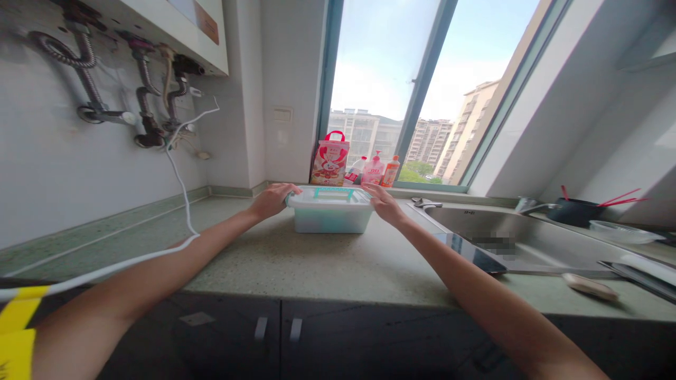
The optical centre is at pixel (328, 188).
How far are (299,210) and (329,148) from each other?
45.6cm

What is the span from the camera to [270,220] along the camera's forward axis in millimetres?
487

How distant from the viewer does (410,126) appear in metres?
0.80

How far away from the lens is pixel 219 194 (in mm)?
699

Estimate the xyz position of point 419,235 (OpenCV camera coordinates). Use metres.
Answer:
(0.180, 0.123, 0.321)

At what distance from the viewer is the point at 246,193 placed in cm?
69.3

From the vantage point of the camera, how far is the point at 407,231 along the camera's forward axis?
0.34 meters

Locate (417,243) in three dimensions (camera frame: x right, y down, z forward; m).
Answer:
(0.180, 0.147, 0.325)

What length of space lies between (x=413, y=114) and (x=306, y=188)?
0.73 metres

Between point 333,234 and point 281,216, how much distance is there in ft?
0.60

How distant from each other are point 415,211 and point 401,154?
40.9 centimetres

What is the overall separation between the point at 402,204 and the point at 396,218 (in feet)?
1.51

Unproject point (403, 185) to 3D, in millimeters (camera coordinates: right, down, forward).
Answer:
(477, -15, 1015)

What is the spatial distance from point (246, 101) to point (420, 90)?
753mm

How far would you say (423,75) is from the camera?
0.72 metres

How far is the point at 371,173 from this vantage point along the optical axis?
83.5 cm

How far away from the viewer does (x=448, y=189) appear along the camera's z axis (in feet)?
3.17

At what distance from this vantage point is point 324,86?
2.440ft
